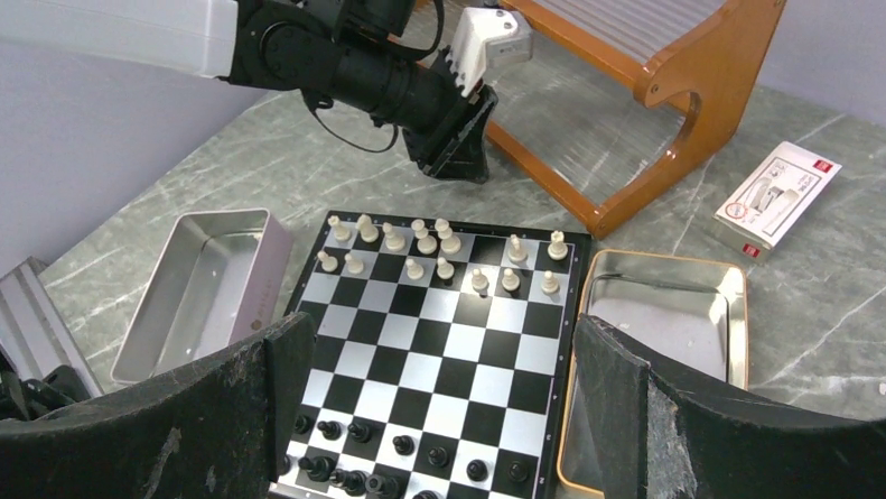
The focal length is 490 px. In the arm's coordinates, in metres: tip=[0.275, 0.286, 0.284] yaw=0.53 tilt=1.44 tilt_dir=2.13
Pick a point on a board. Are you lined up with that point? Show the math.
Board: pixel (437, 359)
Spot straight below the gripper: (517, 472)
Error right in the image ≈ -0.064 m
Error up in the image ≈ 0.094 m
Image right, in the arm's axes = (cos(yaw), sin(yaw)) = (cos(0.53), sin(0.53)) = (0.863, 0.506)
Image up, in the arm's axes = (-sin(yaw), cos(yaw)) = (-0.506, 0.863)
Move = error right × image right + error up × image up = -0.064 × (0.863, 0.506) + 0.094 × (-0.506, 0.863) = (-0.103, 0.049) m
Target = tip + move = (0.275, 0.286) + (-0.103, 0.049) = (0.172, 0.335) m
Length of the move = √((-0.103)² + 0.049²) = 0.114 m
Lined up (within 0.02 m)? 0.114 ≥ 0.02, so no
